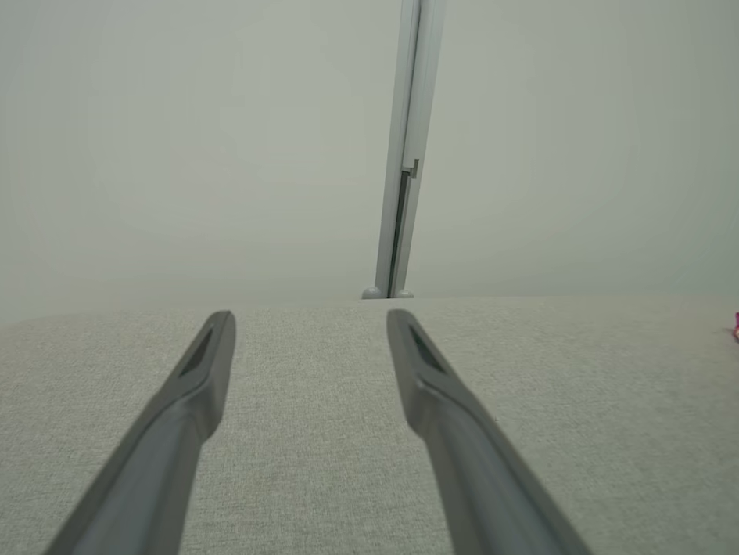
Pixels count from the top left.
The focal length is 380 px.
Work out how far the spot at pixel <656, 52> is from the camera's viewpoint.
approximately 73.9 cm
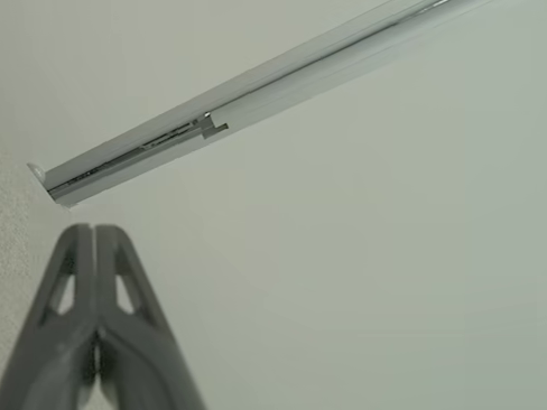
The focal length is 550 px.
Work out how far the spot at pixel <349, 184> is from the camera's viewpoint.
approximately 84.3 cm
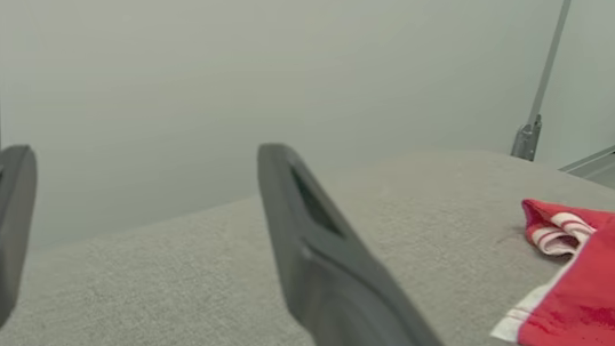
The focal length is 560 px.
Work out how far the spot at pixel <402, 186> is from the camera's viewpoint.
approximately 51.0 cm
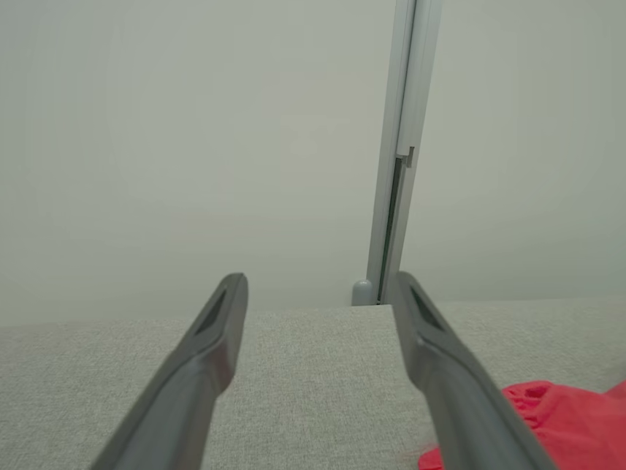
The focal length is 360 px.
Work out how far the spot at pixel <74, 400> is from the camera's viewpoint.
approximately 25.8 cm
